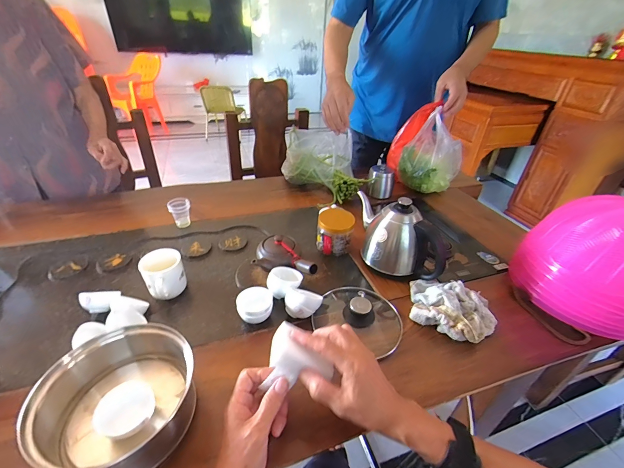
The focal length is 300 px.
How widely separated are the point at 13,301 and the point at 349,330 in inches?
24.77

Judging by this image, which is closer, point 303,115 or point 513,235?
point 513,235

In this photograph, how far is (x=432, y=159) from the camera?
875 millimetres

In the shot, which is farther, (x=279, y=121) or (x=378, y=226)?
(x=279, y=121)

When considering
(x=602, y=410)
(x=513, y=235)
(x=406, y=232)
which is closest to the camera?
(x=406, y=232)

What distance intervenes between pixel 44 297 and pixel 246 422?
0.501 m

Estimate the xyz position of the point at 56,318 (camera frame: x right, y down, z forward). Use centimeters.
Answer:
(-45.4, 15.1, 53.1)

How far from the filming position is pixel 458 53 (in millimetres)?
939

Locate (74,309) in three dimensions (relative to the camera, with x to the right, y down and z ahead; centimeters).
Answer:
(-43.7, 13.8, 54.9)

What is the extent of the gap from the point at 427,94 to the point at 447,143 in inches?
10.77

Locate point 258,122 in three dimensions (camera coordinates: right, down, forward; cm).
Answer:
(-25.5, -53.3, 143.2)

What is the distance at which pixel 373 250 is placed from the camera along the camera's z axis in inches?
24.76

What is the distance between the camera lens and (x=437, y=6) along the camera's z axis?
0.861 m

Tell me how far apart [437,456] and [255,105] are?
140.0cm

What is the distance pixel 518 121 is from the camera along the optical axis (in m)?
1.931

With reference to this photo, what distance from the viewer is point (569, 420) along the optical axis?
1095mm

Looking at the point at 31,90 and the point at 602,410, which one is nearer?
the point at 31,90

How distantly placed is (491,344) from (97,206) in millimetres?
1089

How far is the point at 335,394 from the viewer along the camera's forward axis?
0.349 metres

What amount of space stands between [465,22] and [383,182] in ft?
1.813

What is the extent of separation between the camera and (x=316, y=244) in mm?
705

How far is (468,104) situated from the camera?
2.028 metres

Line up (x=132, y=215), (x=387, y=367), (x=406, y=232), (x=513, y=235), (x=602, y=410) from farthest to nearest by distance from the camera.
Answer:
(x=602, y=410)
(x=132, y=215)
(x=513, y=235)
(x=406, y=232)
(x=387, y=367)
